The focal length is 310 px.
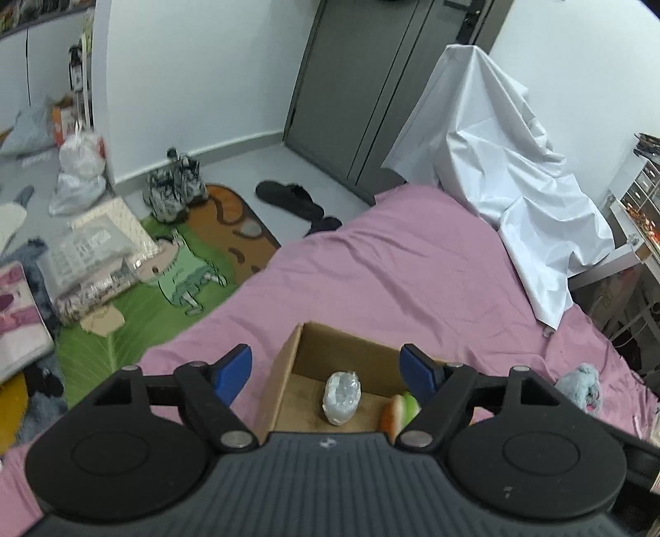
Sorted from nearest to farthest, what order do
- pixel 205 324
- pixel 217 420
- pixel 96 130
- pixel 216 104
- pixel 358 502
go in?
pixel 358 502
pixel 217 420
pixel 205 324
pixel 96 130
pixel 216 104

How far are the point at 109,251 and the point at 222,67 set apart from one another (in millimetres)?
804

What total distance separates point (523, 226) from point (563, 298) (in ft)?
0.675

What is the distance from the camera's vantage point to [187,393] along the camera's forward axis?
2.97 inches

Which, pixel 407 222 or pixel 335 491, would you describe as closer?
pixel 335 491

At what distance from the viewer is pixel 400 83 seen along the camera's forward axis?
1.004 meters

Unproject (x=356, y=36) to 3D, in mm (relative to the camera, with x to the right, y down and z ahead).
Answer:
(122, -1004, 999)

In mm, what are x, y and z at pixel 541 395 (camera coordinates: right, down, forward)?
(65, 36, 71)

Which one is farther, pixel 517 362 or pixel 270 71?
pixel 270 71

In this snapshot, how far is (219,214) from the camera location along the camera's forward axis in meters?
1.057

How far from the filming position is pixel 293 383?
286 mm

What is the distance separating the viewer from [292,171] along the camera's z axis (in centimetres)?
138.2

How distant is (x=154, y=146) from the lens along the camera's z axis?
0.980m

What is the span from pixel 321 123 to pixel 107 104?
37.65 inches

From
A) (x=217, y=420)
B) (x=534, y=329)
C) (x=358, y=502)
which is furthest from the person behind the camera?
(x=534, y=329)

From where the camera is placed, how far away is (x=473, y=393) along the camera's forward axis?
3.37 inches

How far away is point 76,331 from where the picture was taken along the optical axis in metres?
0.612

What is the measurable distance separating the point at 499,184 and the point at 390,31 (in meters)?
0.800

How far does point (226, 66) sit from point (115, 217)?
2.343 ft

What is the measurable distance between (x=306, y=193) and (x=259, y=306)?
0.926 meters

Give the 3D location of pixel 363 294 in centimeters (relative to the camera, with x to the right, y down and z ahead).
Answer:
(4.5, 2.3, 38.3)

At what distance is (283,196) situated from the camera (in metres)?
1.142

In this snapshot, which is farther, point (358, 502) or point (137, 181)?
point (137, 181)
